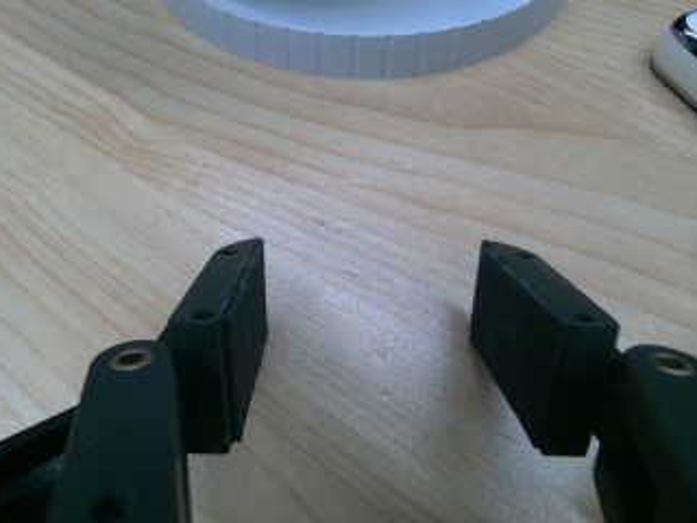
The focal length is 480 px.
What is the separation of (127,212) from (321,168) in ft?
0.174

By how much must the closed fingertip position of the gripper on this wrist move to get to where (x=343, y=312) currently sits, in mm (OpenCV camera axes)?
(-6, 6, -2)

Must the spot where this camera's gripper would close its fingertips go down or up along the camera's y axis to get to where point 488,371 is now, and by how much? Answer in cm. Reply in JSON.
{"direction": "down", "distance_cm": 1.8}

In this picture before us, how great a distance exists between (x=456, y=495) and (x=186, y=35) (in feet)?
0.519

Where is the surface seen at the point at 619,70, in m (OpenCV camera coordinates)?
(0.088, -0.062, 0.156)

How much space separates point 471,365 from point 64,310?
0.095 meters

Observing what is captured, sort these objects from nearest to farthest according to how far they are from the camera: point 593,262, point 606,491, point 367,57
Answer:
point 606,491 → point 593,262 → point 367,57

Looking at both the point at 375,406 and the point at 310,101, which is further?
the point at 310,101

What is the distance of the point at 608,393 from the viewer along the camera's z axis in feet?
0.226

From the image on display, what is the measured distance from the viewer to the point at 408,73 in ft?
0.490

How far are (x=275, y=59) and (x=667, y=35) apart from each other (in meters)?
0.120

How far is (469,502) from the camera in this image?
93 mm

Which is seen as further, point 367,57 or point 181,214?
point 367,57

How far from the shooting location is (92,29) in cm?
15.9

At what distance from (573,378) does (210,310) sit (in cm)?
5.4

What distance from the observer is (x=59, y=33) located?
0.516 ft

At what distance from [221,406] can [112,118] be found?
4.24 inches

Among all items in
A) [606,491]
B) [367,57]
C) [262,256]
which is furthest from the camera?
[367,57]

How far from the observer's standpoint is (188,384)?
0.069 m

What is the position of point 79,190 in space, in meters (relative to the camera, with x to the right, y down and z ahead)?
(-0.073, -0.019, 0.126)

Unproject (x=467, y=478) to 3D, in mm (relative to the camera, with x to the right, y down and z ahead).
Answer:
(24, 43, 95)

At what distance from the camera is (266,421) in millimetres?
99

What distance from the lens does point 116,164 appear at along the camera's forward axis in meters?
0.131

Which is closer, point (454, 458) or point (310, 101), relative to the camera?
point (454, 458)

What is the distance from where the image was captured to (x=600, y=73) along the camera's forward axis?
6.11 inches

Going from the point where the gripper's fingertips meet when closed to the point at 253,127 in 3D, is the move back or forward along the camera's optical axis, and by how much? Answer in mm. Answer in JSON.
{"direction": "forward", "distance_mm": 26}

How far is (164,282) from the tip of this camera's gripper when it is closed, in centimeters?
5.0
